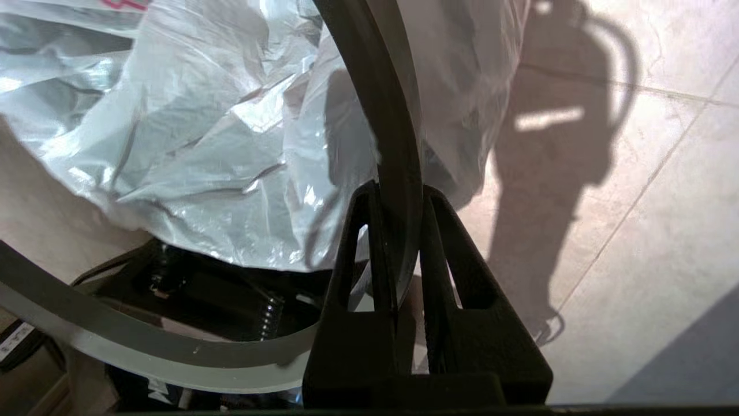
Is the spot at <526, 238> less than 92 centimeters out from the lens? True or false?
true
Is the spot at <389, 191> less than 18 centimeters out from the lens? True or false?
true
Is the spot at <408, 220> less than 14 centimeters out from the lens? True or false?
true
